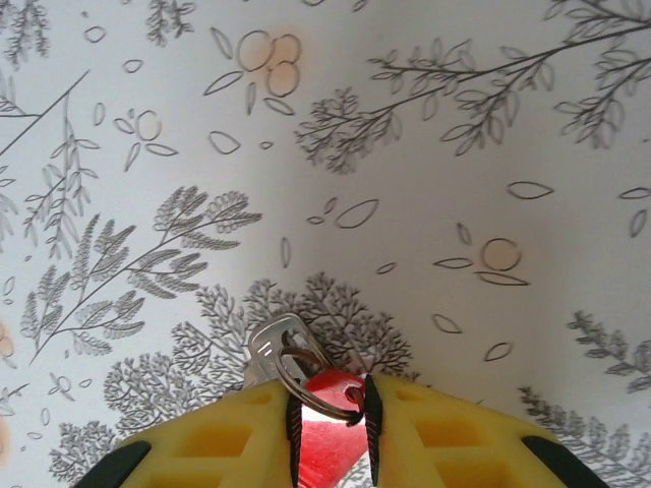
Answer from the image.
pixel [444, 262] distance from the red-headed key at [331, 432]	5 cm.
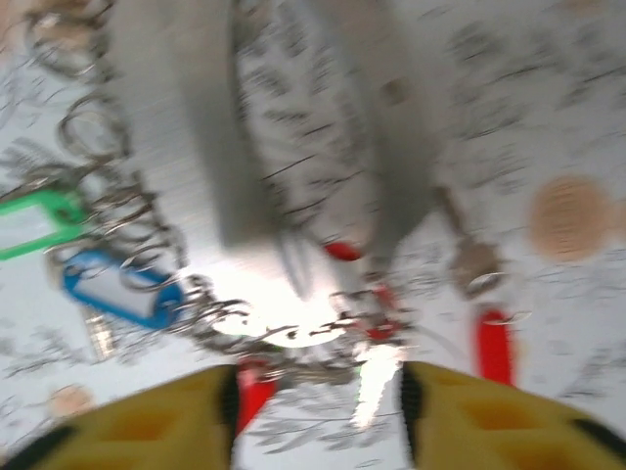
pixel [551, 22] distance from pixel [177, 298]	19 cm.
